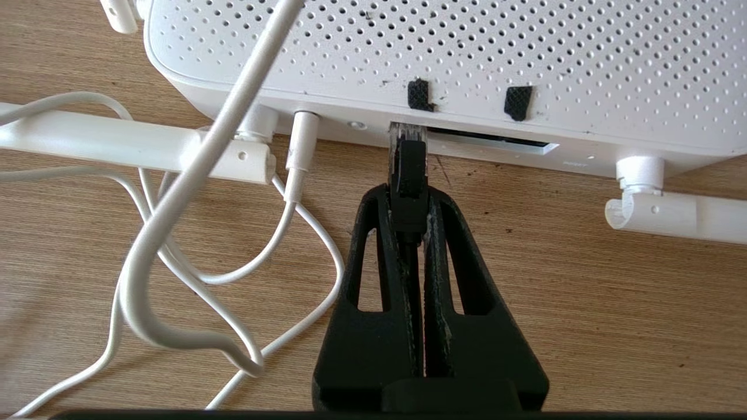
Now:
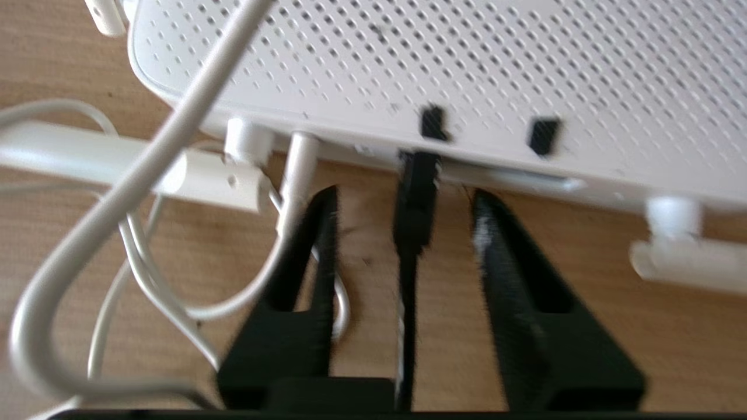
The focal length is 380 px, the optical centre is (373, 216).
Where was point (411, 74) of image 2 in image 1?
[398, 53]
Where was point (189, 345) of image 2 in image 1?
[209, 311]
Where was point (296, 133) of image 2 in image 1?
[298, 110]
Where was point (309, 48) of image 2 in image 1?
[306, 33]
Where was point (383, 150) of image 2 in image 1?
[376, 125]
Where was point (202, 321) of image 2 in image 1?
[215, 289]
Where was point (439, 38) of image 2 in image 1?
[421, 20]
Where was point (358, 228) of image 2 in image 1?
[357, 200]
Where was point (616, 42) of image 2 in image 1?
[577, 18]
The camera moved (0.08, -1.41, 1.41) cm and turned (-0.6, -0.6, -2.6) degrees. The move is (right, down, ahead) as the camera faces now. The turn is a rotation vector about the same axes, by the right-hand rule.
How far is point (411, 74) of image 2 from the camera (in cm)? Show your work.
Same point in image 1: (398, 53)
Lens distortion: small
Corrected for the turn = (398, 53) rotated by (0.6, 0.6, 2.6) degrees = (410, 50)
Shift in y = 50 - 74 = -24 px
Pixels from centre = 50 - 216 = -166 px
Depth = (focal length * move down - pixels from centre * move ahead) / shift = (380 * (-1.41) - (-166) * 1.41) / (-24) = (-535.8 - (-234.06)) / (-24) = -301.74 / (-24) = 12.6 cm
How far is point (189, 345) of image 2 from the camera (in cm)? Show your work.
Same point in image 1: (209, 311)
Lens distortion: small
Corrected for the turn = (209, 311) rotated by (0.6, 0.6, 2.6) degrees = (210, 299)
Shift in y = 299 - 345 = -46 px
Pixels from centre = 299 - 216 = 83 px
Depth = (focal length * move down - pixels from centre * move ahead) / shift = (380 * (-1.41) - 83 * 1.41) / (-46) = (-535.8 - 117.03) / (-46) = -652.83 / (-46) = 14.2 cm
